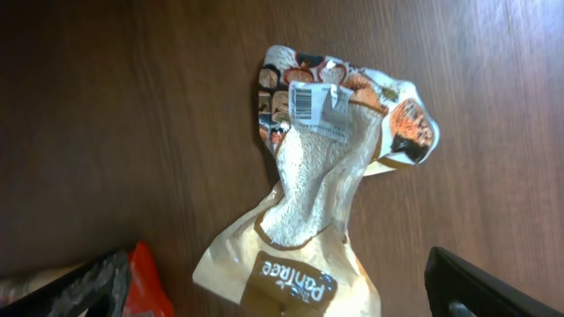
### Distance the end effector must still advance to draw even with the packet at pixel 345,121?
Something like 4.5 inches.

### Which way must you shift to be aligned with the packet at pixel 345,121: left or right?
Should be right.

